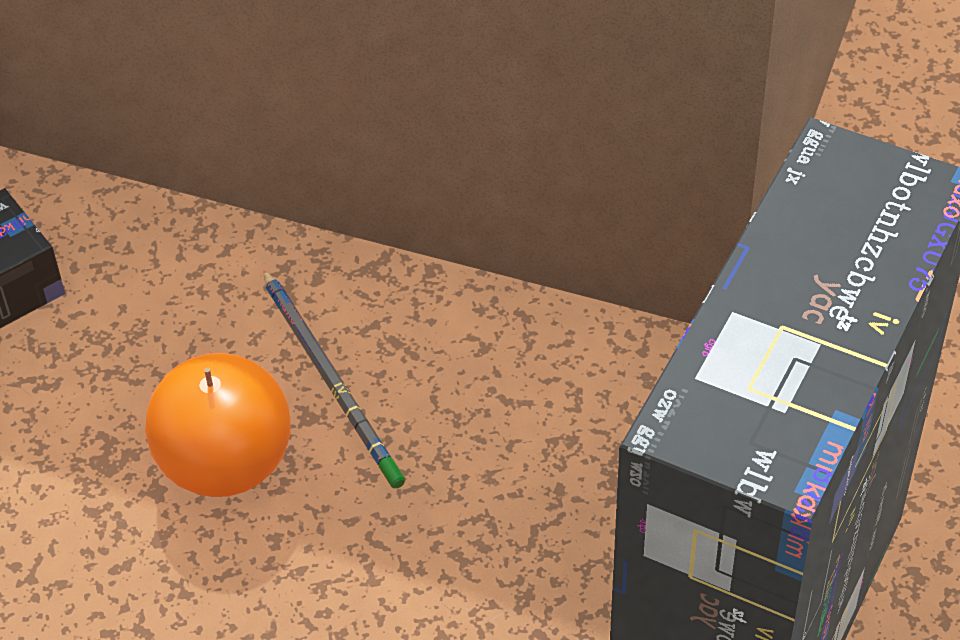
the spot at pixel column 361, row 205 camera distance:
98.7 cm
nearer of the spot at pixel column 883, row 249 and the spot at pixel column 125, row 244:
the spot at pixel column 883, row 249
the pencil near column 335, row 383 camera distance:
94.4 cm
range to the spot at pixel column 216, row 475:
88.0 cm
true distance the pencil near column 335, row 383 to the spot at pixel column 404, row 185:
9.8 cm
3D dist the spot at pixel column 216, row 475 to the spot at pixel column 361, row 205:
17.0 cm
